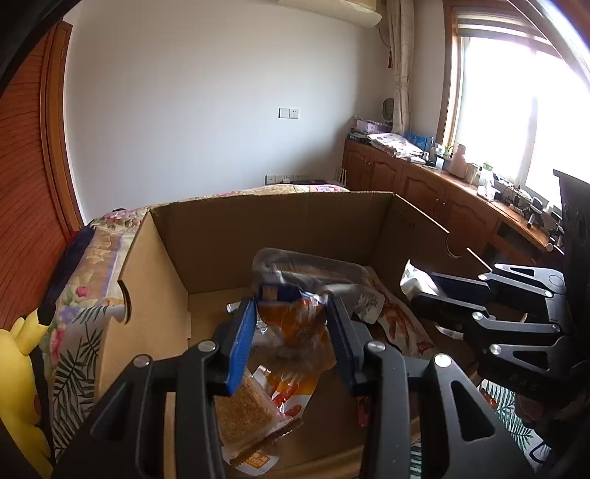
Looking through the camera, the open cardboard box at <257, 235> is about 9.9 inches away.
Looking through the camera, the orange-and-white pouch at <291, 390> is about 6.6 inches away.
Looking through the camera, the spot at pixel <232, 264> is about 10.3 inches away.
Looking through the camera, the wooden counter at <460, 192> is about 40.1 inches away.
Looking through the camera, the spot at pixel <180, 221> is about 8.4 inches away.
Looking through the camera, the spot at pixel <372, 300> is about 9.9 inches away.
